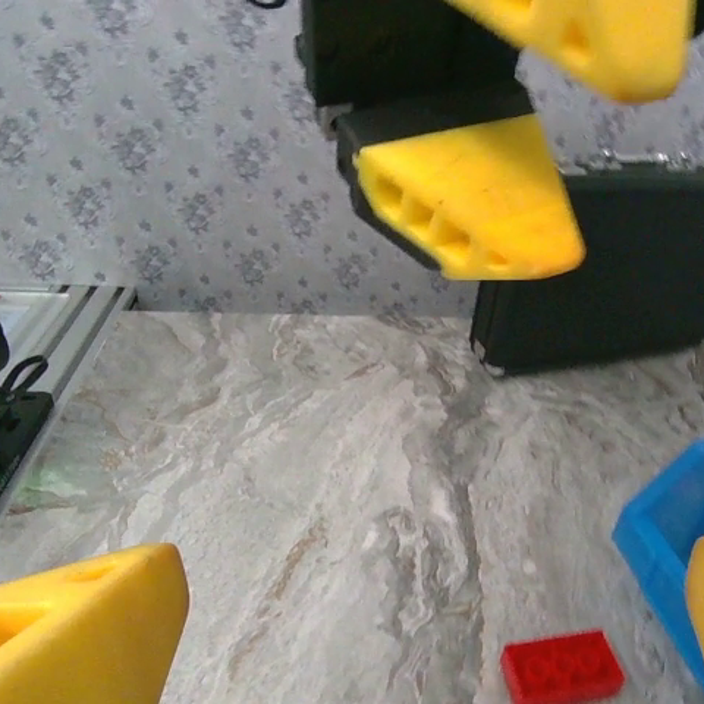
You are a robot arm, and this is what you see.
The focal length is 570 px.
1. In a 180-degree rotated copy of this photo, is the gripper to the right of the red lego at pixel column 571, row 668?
yes
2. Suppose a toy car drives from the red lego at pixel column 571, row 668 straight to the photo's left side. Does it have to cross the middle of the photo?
yes
